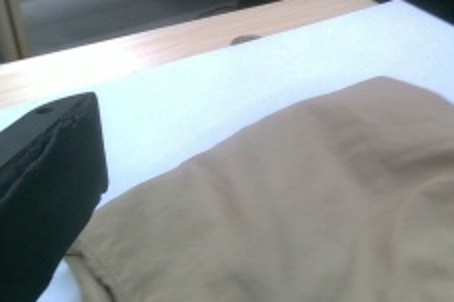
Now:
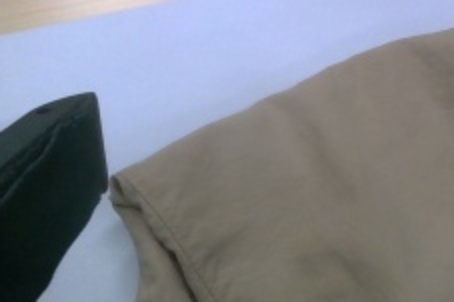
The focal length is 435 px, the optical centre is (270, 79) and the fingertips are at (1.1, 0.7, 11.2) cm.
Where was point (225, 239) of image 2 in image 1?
[150, 274]
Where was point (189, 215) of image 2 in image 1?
[121, 256]
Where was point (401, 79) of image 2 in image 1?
[299, 134]
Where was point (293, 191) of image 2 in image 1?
[206, 231]
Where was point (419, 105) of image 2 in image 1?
[312, 154]
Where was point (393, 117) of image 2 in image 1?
[291, 165]
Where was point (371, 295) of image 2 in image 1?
out of view
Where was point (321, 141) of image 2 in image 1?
[231, 190]
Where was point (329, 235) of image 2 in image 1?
[231, 263]
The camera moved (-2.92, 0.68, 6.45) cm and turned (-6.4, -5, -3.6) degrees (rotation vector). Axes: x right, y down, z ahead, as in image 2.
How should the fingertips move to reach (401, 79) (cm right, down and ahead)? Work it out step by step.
Same point in image 1: (299, 134)
Lens distortion: small
Without the rotation = (299, 134) rotated by (6.4, 5, 3.6) degrees = (335, 88)
Disparity in x = 335 - 401 = -66 px
Pixels from centre = 335 - 270 = 65 px
Depth = (focal length * move right - pixels from centre * move ahead) / disparity = (435 * (-2.92) - 65 * 6.45) / (-66) = (-1270.2 - 419.25) / (-66) = -1689.45 / (-66) = 25.6 cm
Right of the camera = (x - centre x) * depth / focal length = (401 - 270) * 25.6 / 435 = 7.7 cm
Down from the camera = (y - centre y) * depth / focal length = (79 - 79) * 25.6 / 435 = 0.0 cm
Offset = (right, down, depth) - fingertips = (7.7, 0.0, 25.6) - (1.1, 0.7, 11.2) = (6.6, -0.7, 14.4) cm
Between the fingers? no
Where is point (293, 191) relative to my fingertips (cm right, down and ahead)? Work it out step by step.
Same point in image 1: (206, 231)
Lens distortion: small
Without the rotation = (206, 231) rotated by (6.4, 5, 3.6) degrees = (238, 174)
Disparity in x = 238 - 293 = -55 px
Pixels from centre = 238 - 270 = -32 px
Depth = (focal length * move right - pixels from centre * move ahead) / disparity = (435 * (-2.92) - (-32) * 6.45) / (-55) = (-1270.2 - (-206.4)) / (-55) = -1063.8 / (-55) = 19.3 cm
Right of the camera = (x - centre x) * depth / focal length = (293 - 270) * 19.3 / 435 = 1.0 cm
Down from the camera = (y - centre y) * depth / focal length = (191 - 79) * 19.3 / 435 = 5.0 cm
Offset = (right, down, depth) - fingertips = (1.0, 5.0, 19.3) - (1.1, 0.7, 11.2) = (-0.1, 4.3, 8.1) cm
Between the fingers? no
